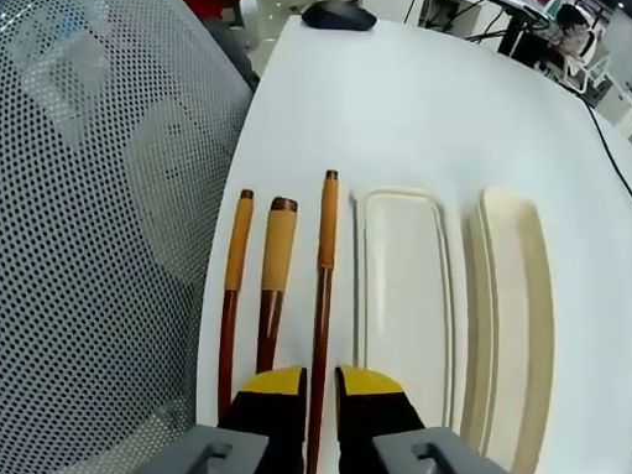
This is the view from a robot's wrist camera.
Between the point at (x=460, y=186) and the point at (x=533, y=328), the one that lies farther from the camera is the point at (x=460, y=186).
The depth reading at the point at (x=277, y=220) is 5.8 in.
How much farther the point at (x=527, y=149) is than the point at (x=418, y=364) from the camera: 2.7 in.
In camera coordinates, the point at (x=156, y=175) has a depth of 5.1 in.
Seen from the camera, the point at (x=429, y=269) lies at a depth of 5.5 in.
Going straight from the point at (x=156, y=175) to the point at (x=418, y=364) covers 7.1 in.
